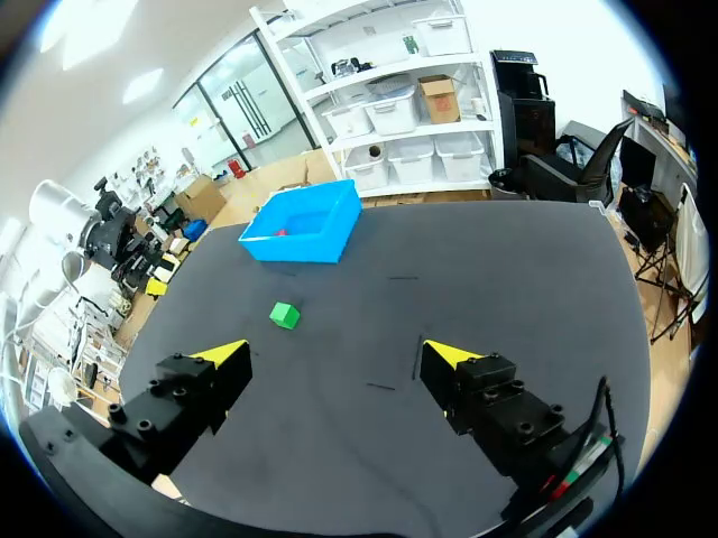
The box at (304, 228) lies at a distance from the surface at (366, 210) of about 0.148 m.
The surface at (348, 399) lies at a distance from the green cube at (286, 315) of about 0.155 m.
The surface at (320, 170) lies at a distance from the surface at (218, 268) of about 1.805 m.
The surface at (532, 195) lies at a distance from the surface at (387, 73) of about 0.994 m.
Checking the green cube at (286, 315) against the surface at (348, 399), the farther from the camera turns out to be the green cube at (286, 315).
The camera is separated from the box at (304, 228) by 0.537 m.
